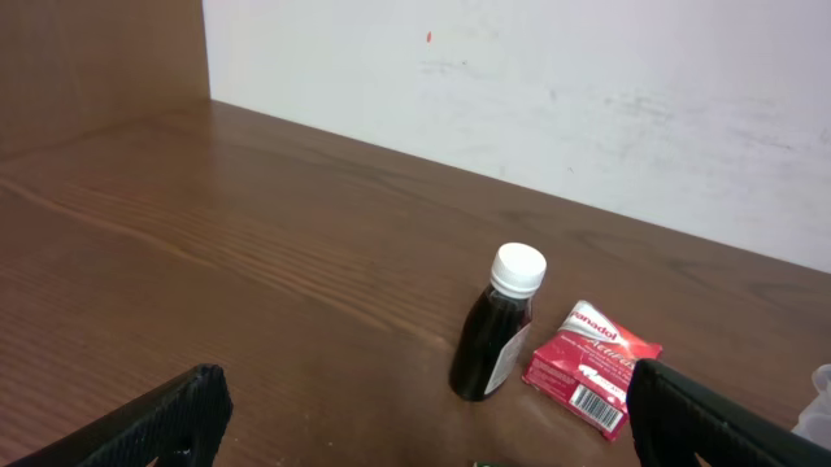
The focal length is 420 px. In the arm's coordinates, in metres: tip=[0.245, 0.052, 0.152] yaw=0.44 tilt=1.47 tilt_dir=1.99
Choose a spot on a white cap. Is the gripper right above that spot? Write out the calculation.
White cap: at (517, 271)
Spot straight below the gripper: below the picture
Error right in the picture ~ 0.069 m
Error up in the picture ~ 0.129 m
Picture right, in the arm's axes = (cos(yaw), sin(yaw)) = (cos(0.44), sin(0.44)) = (0.905, 0.426)
Picture up, in the arm's axes = (-sin(yaw), cos(yaw)) = (-0.426, 0.905)
Move = error right * picture right + error up * picture up = 0.069 * (0.905, 0.426) + 0.129 * (-0.426, 0.905) = (0.007, 0.146) m
New position = tip + move = (0.245, 0.052) + (0.007, 0.146) = (0.252, 0.198) m
Distance to move = sqrt(0.007**2 + 0.146**2) = 0.146 m
Lined up (within 0.02 m)? 0.146 >= 0.02, so no
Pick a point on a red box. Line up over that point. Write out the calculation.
Red box: at (581, 367)
Spot straight below the gripper: below the picture
Error right in the picture ~ 0.139 m
Error up in the picture ~ 0.131 m
Picture right, in the arm's axes = (cos(yaw), sin(yaw)) = (cos(0.44), sin(0.44)) = (0.905, 0.426)
Picture up, in the arm's axes = (-sin(yaw), cos(yaw)) = (-0.426, 0.905)
Move = error right * picture right + error up * picture up = 0.139 * (0.905, 0.426) + 0.131 * (-0.426, 0.905) = (0.070, 0.178) m
New position = tip + move = (0.245, 0.052) + (0.070, 0.178) = (0.315, 0.230) m
Distance to move = sqrt(0.070**2 + 0.178**2) = 0.191 m
Already lined up (within 0.02 m)? 0.191 >= 0.02, so no
